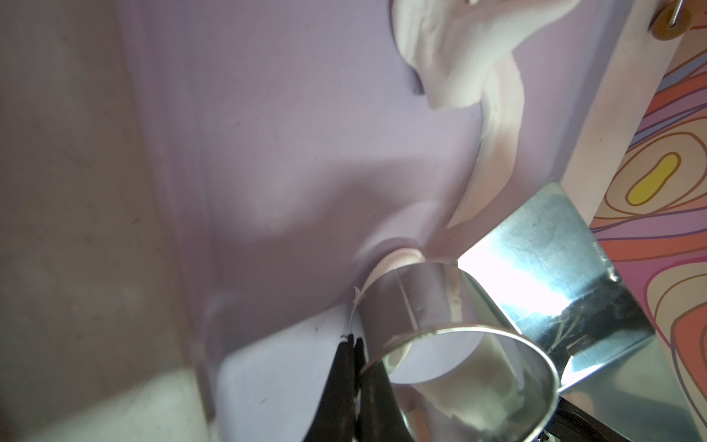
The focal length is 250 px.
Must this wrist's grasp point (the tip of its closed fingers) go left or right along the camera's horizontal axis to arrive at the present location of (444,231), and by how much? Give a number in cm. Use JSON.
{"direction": "right", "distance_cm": 5.2}

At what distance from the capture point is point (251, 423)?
0.362 feet

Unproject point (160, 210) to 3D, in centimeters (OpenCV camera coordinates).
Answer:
(-4.8, -0.2, 6.2)

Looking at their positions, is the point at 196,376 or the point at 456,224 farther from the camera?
the point at 456,224

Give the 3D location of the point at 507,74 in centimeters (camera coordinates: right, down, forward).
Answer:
(7.0, -6.2, 11.3)

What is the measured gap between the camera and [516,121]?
13.5cm

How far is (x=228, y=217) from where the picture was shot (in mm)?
72

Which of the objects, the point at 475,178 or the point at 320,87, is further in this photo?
the point at 475,178

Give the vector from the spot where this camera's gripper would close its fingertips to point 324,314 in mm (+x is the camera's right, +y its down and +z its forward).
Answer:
(-13, -9, 17)

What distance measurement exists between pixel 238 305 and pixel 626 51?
1.199 feet

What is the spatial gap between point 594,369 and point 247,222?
226 millimetres

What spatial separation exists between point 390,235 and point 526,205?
2.61 inches

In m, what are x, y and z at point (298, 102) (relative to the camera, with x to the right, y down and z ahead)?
(-0.016, -0.030, 0.070)

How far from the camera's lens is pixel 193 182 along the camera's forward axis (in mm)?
63

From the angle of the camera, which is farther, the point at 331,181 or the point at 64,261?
the point at 331,181

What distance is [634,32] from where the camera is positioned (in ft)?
0.726

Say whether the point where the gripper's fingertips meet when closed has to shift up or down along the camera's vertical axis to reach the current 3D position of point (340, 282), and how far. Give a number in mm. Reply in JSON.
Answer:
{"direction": "up", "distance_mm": 23}

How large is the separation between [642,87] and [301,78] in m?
0.487

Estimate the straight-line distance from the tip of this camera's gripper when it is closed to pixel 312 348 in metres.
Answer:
0.029

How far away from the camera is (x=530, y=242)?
4.92 inches

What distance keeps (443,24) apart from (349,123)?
0.130 feet

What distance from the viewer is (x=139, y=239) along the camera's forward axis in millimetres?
62

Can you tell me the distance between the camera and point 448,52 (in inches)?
3.01

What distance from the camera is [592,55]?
177 mm

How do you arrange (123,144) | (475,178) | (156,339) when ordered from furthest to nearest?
(475,178) > (156,339) > (123,144)

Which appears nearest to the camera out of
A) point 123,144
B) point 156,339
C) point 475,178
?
point 123,144
